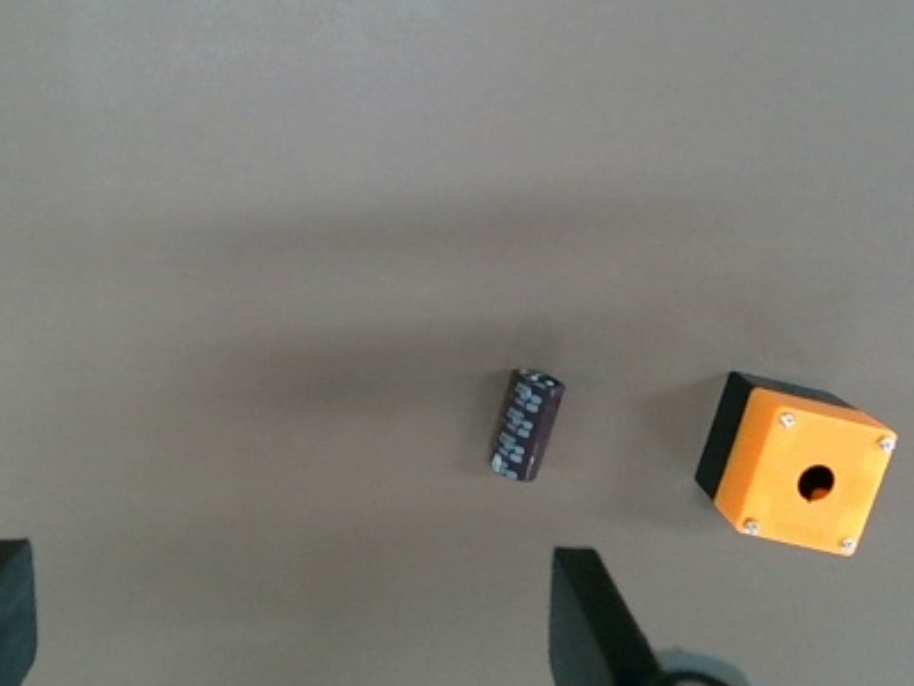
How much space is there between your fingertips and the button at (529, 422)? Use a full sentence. From the fingertips, the distance to the button at (529, 422) comes to 37.9 centimetres.
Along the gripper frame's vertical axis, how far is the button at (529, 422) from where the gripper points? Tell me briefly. The gripper should go 8.5 centimetres down.
